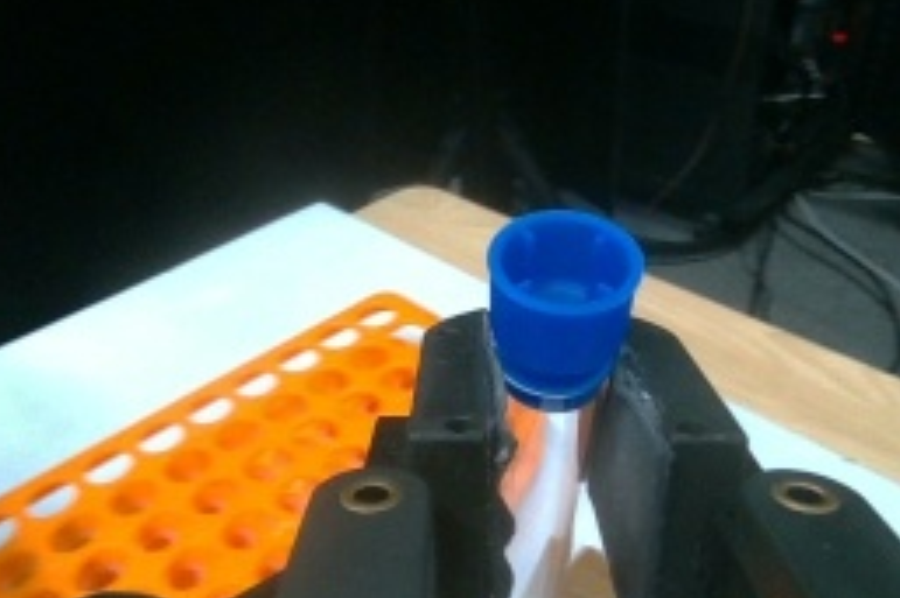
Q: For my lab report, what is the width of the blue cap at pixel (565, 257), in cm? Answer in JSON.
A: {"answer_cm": 1.4}
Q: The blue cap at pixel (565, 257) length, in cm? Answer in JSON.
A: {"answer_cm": 2.2}
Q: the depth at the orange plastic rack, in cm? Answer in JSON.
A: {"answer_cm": 27.4}
